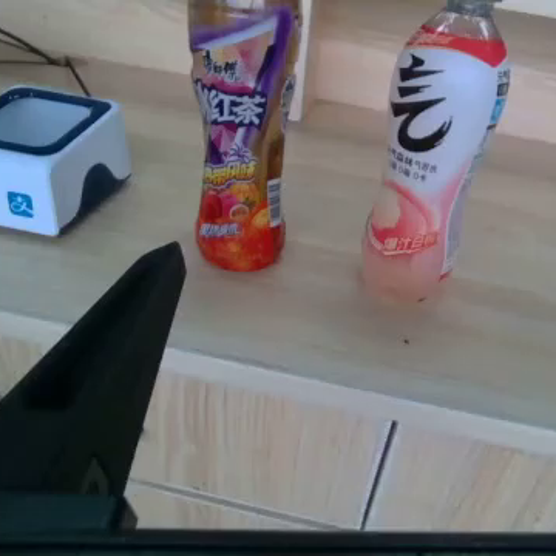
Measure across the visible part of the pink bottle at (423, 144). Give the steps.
Physical span ≈ 5.3 cm
Opposite edges: (390, 139), (481, 155)
Span in pixels = √((481 − 390)² + (155 − 139)²) = 92 px
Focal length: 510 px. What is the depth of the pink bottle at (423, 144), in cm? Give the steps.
Depth = focal length × physical span ÷ span in pixels = 510 × 5.3 ÷ 92 = 29.4 cm
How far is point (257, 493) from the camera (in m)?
0.370
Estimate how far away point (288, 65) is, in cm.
28.4
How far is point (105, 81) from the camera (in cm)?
64.7
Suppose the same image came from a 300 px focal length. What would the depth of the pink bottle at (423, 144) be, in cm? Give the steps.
Depth = focal length × physical span ÷ span in pixels = 300 × 5.3 ÷ 92 = 17.3 cm
